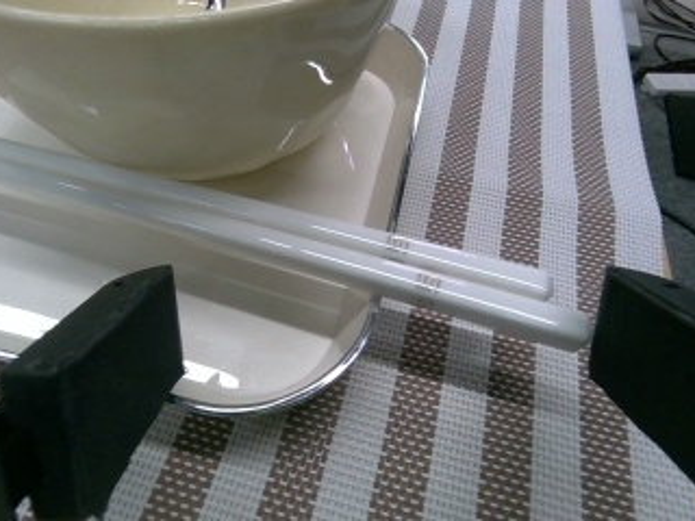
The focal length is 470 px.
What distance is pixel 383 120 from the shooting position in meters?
0.167

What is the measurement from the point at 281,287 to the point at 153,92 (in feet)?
0.188

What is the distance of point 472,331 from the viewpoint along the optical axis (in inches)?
4.95

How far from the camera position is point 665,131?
112.1 centimetres

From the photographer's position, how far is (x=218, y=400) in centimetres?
10.6

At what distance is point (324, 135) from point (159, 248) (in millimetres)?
66

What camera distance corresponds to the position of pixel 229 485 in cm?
10.1

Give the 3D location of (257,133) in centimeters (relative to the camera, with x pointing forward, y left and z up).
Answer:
(11.3, 2.2, 3.0)

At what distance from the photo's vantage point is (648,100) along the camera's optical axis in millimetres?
1185

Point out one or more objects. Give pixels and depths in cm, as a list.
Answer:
- bowl [166,74]: 8.8 cm
- striped placemat [522,142]: 16.9 cm
- white chopsticks [339,244]: 11.2 cm
- plate [361,142]: 16.1 cm

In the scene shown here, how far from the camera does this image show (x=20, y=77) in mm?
94

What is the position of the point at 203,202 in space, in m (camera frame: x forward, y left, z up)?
(0.115, 0.035, 0.014)

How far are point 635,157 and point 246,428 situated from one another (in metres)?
0.158

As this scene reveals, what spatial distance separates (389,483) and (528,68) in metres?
0.171

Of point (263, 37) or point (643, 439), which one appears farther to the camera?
point (643, 439)

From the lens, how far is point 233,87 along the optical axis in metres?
0.095

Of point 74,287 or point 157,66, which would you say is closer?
point 157,66

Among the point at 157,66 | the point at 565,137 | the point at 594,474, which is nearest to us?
the point at 157,66
